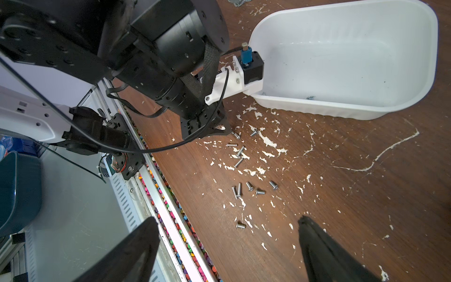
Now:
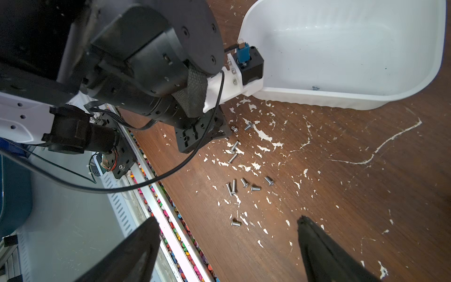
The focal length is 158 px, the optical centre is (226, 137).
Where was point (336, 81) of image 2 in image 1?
[338, 92]
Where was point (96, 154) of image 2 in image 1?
[106, 155]
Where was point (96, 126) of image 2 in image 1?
[108, 128]
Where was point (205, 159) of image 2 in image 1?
[212, 163]
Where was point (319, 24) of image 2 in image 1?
[322, 39]
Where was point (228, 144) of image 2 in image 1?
[234, 149]
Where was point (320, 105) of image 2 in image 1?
[323, 114]
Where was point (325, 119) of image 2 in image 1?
[328, 127]
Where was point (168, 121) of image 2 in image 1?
moved
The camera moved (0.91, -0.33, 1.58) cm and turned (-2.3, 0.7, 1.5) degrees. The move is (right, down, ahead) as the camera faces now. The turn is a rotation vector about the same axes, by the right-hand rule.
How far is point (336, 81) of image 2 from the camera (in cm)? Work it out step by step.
Same point in image 1: (338, 92)
Lens distortion: small
Without the rotation = (338, 92) rotated by (2.3, -0.7, -1.5) degrees = (335, 83)
Shift in y = 83 - 81 = 2 px, too small to triangulate
Estimated depth: about 25.9 cm
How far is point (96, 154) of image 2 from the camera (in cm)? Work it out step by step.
Same point in image 1: (106, 155)
Lens distortion: small
Without the rotation = (106, 155) rotated by (2.3, -0.7, -1.5) degrees = (104, 152)
Shift in x = 104 - 96 = 8 px, too small to triangulate
Estimated depth: about 40.4 cm
